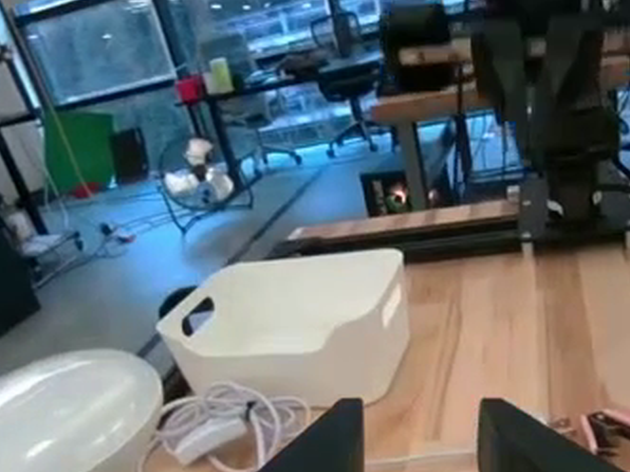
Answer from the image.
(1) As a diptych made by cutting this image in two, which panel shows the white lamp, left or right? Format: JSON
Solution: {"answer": "left"}
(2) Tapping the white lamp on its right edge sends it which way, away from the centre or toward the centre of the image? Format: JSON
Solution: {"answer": "away from the centre"}
